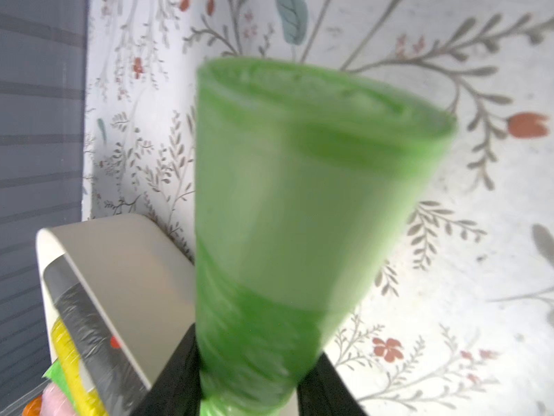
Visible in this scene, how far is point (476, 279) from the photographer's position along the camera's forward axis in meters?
0.106

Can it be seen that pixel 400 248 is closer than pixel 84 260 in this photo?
Yes

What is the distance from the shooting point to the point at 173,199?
0.634 ft

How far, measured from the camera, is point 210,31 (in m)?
0.138

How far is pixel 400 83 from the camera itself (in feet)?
0.332

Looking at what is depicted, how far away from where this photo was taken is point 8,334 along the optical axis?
0.375 m

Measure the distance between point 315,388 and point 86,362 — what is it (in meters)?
0.155

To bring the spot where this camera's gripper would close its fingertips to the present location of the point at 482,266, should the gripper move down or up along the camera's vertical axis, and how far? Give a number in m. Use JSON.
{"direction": "up", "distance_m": 0.027}

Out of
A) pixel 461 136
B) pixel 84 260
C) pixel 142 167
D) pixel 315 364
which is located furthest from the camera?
pixel 142 167

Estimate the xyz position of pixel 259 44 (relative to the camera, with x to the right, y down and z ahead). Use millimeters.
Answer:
(-10, -83, 125)

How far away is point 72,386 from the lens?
0.545 ft

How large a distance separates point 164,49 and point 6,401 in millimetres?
835

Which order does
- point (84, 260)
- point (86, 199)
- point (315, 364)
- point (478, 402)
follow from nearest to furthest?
point (315, 364) < point (478, 402) < point (84, 260) < point (86, 199)

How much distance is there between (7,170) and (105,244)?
21.4 centimetres

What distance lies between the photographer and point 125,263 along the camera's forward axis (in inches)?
6.04

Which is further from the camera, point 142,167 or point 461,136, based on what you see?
point 142,167

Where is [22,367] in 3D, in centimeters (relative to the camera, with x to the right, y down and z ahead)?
(-56.4, 33.1, 45.9)

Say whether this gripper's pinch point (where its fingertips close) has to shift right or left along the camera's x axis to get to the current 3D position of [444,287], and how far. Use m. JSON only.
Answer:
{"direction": "right", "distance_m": 0.083}

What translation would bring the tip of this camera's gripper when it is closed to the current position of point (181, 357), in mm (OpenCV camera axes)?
(-20, -5, -23)

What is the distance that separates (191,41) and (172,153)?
7.5cm

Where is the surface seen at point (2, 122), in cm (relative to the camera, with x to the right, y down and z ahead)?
(-28.5, -8.3, 20.9)

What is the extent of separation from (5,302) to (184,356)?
49.9 cm

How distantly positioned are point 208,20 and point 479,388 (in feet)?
0.734

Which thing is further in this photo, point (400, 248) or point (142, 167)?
point (142, 167)

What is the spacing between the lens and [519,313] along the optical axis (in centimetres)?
10.2

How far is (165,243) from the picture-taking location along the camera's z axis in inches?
7.44

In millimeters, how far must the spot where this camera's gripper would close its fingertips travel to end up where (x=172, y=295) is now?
85
